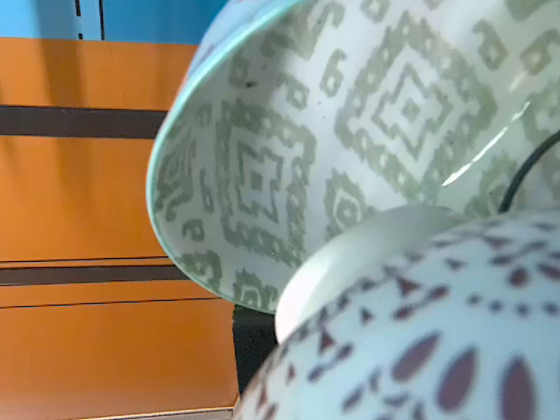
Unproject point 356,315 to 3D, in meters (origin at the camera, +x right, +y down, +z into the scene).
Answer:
(0.009, 0.013, 0.069)

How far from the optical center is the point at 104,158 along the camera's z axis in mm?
345

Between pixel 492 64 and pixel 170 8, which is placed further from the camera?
pixel 170 8

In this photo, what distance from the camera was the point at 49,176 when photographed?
348 mm

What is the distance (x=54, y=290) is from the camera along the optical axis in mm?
461

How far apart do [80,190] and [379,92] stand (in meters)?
0.273

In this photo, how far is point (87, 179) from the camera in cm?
35.8

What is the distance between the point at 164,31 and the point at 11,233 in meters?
0.214

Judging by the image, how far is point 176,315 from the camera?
1.786 feet

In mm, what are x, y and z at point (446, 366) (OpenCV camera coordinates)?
(16, 15, 55)

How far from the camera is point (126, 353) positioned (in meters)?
0.593

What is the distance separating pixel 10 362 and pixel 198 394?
0.272 meters

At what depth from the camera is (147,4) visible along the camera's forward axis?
0.267 m

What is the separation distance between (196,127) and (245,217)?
0.039 metres

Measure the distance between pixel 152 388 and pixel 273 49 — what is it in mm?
640

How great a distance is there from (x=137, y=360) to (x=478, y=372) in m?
0.613

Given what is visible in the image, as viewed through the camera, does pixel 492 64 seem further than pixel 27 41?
No

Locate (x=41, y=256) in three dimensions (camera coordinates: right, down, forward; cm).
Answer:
(-20.4, 3.6, 41.6)

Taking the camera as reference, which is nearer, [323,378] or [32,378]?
[323,378]

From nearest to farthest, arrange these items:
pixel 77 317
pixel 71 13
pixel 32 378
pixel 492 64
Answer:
pixel 492 64 → pixel 71 13 → pixel 77 317 → pixel 32 378

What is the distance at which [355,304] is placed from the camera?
0.235 ft

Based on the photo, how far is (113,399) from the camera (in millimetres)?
700

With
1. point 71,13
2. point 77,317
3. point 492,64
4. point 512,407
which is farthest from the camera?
point 77,317
